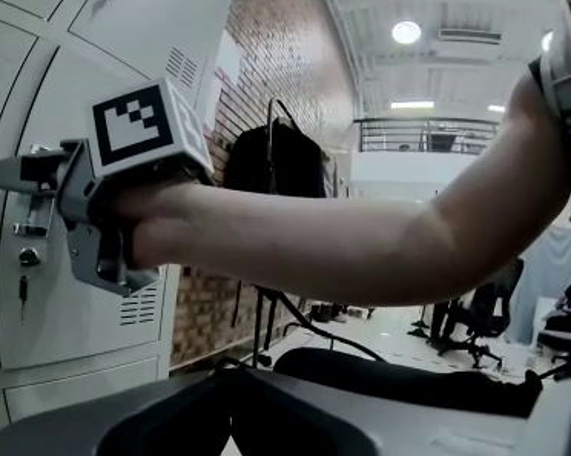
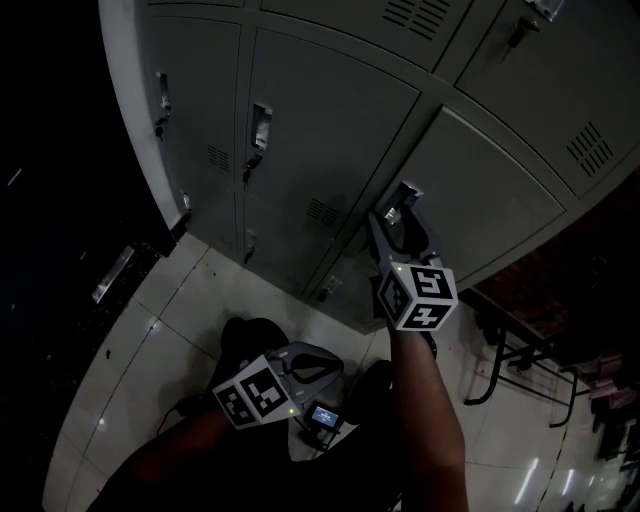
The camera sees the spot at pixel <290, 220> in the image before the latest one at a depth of 14.7 centimetres.
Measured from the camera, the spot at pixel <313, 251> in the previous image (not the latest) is 14.6 centimetres away.
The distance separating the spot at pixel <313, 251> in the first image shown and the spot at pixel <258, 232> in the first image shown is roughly 3.6 centimetres.
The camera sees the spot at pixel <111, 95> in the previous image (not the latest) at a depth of 11.4 centimetres.
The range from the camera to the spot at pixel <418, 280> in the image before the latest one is 15.0 centimetres.
